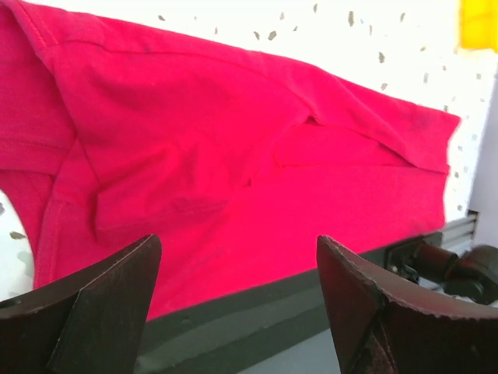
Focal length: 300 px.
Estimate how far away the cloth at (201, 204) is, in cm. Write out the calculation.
Real size ≈ 24.1 cm
Edges: (178, 309), (236, 48)
Size in pixels = √((236 − 178)² + (309 − 48)²) = 267 px
Distance = focal length × real size / size in pixels = 300 × 24.1 / 267 = 27.1 cm
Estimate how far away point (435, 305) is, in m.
0.065
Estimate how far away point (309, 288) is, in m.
0.401
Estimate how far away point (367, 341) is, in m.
0.083
